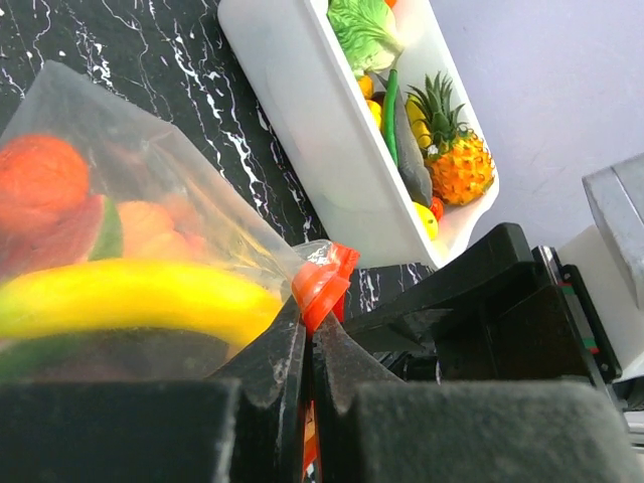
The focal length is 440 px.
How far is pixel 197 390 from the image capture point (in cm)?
3.4

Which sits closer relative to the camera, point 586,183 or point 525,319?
point 586,183

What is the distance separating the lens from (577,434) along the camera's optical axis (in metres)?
0.032

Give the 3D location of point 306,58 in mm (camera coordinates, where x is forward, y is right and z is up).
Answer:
(452, -16, 189)

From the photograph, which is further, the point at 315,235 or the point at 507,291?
the point at 315,235

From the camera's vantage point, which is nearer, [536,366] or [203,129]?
[536,366]

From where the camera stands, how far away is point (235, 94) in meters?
0.513

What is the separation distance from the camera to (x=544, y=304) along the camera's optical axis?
0.604 ft

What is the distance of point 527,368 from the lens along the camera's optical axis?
18.8cm

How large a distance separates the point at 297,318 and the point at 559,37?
2.426 ft

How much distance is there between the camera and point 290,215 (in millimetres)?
535

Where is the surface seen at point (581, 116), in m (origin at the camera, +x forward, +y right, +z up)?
(0.675, 0.400, 0.194)

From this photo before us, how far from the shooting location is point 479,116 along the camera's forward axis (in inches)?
29.99

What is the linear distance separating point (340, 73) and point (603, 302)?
33.2cm

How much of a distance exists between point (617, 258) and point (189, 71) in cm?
44.5

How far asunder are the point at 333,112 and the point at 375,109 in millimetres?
166

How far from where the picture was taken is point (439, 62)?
0.655 m
